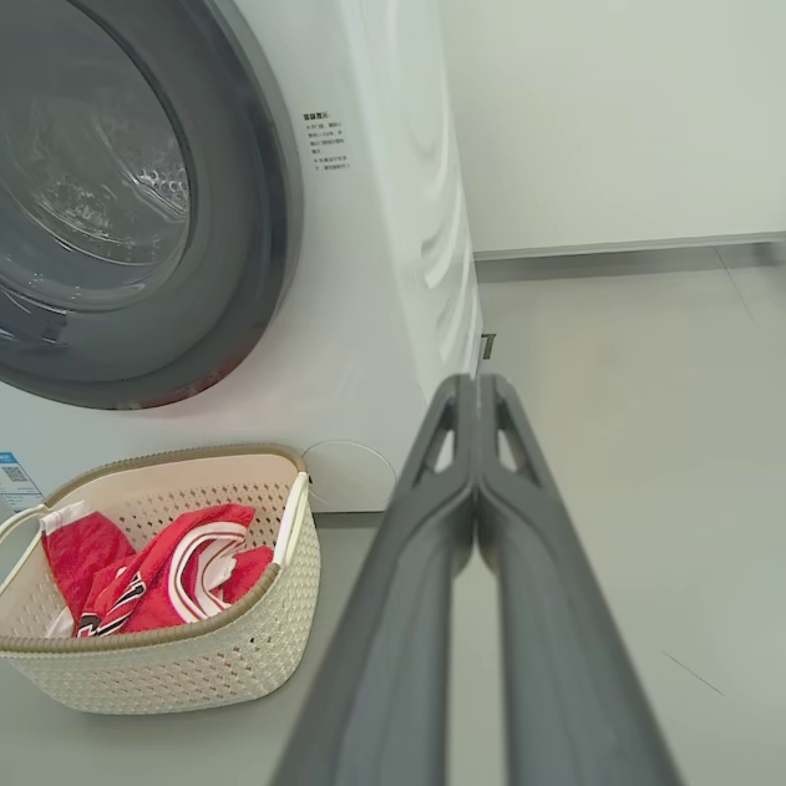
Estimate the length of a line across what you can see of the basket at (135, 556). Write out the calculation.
Physical span ≈ 25.8 cm
Opposite edges: (127, 461), (150, 712)
Apparent span = √((150 − 127)² + (712 − 461)²) = 252 px
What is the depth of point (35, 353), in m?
0.620
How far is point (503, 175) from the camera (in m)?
1.084
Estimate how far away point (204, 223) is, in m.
0.507
